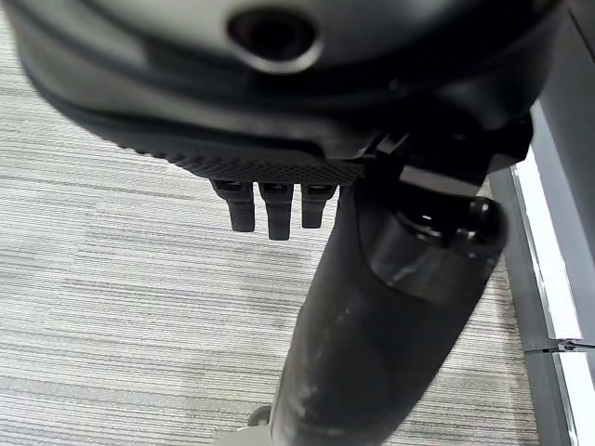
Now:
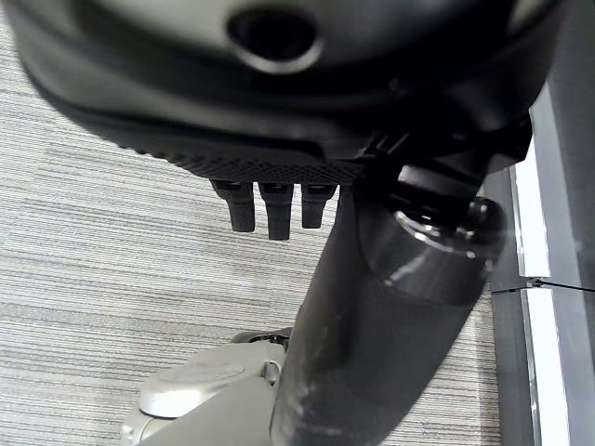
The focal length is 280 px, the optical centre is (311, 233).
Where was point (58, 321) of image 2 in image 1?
[87, 396]
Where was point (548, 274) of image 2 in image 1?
[580, 336]
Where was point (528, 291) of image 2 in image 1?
[561, 355]
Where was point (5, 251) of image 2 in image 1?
[43, 327]
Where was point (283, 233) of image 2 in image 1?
on the gripper
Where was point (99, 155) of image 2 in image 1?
[133, 232]
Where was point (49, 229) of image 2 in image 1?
[84, 304]
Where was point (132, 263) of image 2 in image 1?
[158, 335]
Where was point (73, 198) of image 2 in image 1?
[108, 274]
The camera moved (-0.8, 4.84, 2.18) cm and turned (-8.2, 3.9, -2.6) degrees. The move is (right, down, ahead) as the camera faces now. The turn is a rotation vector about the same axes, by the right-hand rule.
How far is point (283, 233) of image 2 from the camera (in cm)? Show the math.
In image 1: it moves with the camera, so can't triangulate
Depth by eye ≈ 19.7 cm
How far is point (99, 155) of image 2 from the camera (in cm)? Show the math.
In image 1: (133, 232)
Lens distortion: small
With the camera's turn undone = (133, 232) rotated by (8.2, -3.9, 2.6) degrees = (104, 182)
Parallax in y = 182 - 155 = 27 px
Pixels from centre = 182 - 233 = -51 px
Depth = (focal length × move down - pixels from centre × move ahead) / parallax = (280 × 4.84 - (-51) × 2.18) / 27 = (1355.2 - (-111.18)) / 27 = 1466.38 / 27 = 54.3 cm
